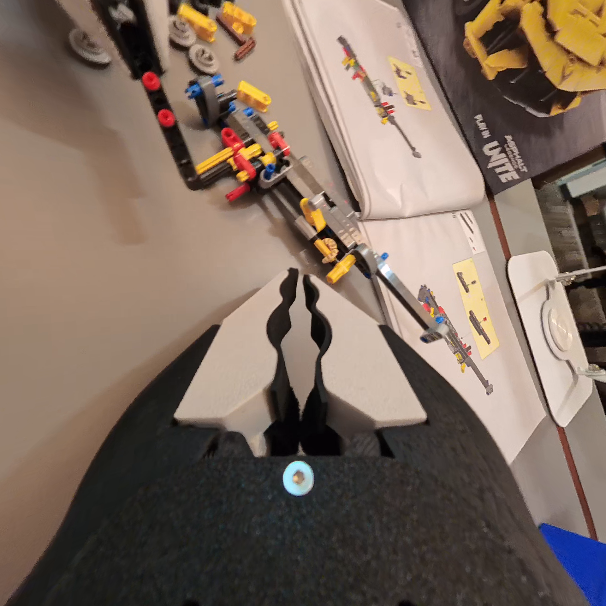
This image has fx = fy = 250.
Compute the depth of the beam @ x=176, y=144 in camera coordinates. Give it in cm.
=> Around 10.5 cm
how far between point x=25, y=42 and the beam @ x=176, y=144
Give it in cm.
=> Around 10.9 cm
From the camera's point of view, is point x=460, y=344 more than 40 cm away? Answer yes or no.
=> No
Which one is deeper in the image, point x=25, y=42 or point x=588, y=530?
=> Point x=588, y=530
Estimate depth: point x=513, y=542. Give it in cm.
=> Around 4.5 cm
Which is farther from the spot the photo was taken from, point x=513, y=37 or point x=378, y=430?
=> Point x=513, y=37
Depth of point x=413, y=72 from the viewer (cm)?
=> Around 30.3 cm
